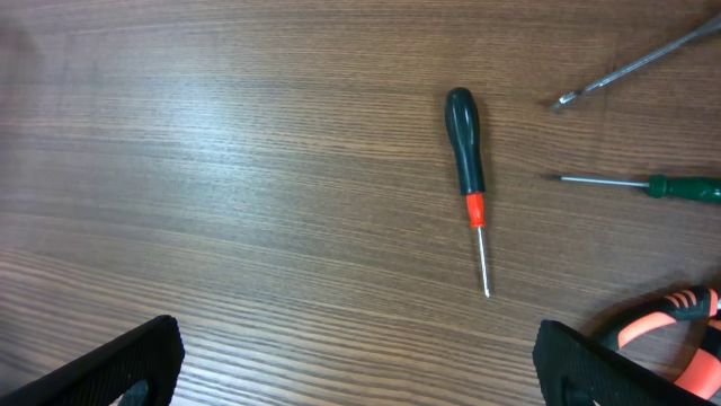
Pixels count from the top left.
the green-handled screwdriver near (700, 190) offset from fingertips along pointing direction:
13.7cm
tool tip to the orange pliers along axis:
10.6cm
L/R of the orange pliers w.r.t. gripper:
right
